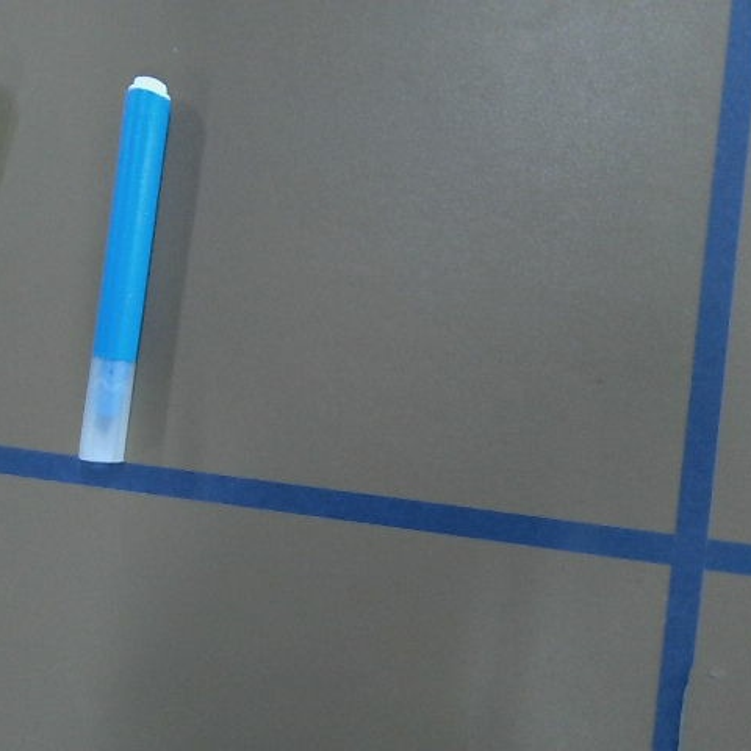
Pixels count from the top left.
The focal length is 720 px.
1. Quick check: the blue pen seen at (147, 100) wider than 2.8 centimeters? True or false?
false
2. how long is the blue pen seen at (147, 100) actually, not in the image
roughly 13.3 centimeters
